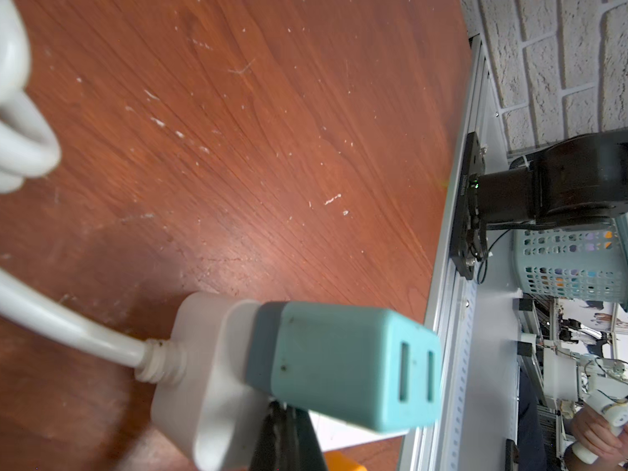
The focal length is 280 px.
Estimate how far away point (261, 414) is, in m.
0.09
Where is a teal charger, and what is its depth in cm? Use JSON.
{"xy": [350, 362], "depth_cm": 6.6}
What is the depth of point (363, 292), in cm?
19.5
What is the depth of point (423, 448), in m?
0.26
